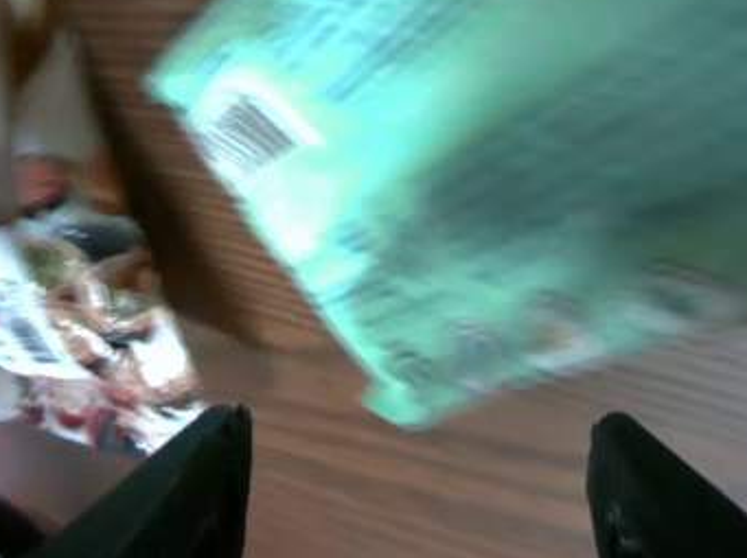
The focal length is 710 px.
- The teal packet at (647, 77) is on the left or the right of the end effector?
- Right
